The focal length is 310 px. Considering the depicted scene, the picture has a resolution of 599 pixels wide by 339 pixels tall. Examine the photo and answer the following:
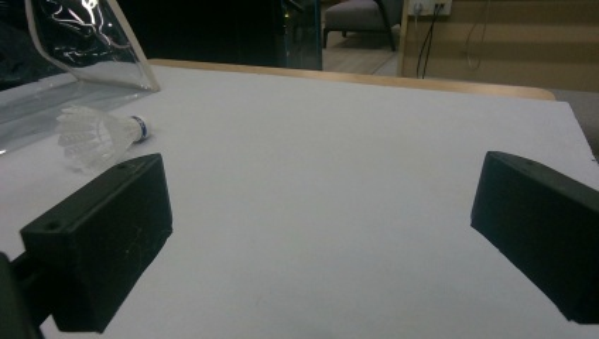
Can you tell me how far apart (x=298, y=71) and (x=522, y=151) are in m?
0.40

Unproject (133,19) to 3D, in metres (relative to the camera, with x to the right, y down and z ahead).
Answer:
(-0.543, -0.493, 1.000)

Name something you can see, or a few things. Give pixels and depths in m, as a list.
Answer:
- white feathered shuttlecock [95,139]: 0.296 m
- white rectangular table sheet [339,184]: 0.241 m

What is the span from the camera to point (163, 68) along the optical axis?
570mm

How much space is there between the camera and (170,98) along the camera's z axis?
43.6 cm

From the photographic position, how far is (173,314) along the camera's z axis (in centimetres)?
16.3

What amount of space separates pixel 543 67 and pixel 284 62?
118.8 centimetres

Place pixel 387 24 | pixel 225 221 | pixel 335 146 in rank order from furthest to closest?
pixel 387 24 → pixel 335 146 → pixel 225 221

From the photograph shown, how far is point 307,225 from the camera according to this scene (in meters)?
0.21

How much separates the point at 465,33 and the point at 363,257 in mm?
1439

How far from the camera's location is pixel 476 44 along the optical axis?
129.0 cm

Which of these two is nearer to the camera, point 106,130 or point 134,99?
point 106,130

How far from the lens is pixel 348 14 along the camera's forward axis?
10.506 ft

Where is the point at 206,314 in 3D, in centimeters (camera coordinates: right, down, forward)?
(-4.8, 7.6, 16.1)

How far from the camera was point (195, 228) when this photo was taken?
21.5cm

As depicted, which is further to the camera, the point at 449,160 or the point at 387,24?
the point at 387,24

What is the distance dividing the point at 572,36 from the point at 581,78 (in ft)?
0.55

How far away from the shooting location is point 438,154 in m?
0.26
